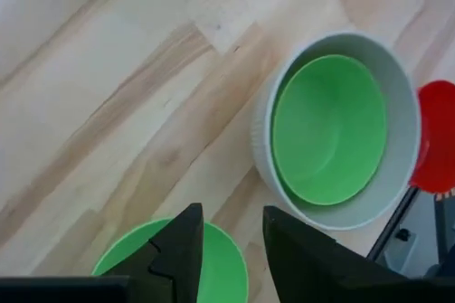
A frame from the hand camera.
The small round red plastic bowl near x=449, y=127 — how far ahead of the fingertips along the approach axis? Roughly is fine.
235 mm
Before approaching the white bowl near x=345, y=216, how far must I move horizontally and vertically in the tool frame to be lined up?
101 mm right, 62 mm down
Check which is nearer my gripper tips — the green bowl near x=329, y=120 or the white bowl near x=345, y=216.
the white bowl
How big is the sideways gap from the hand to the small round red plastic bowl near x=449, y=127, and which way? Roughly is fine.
269 mm right
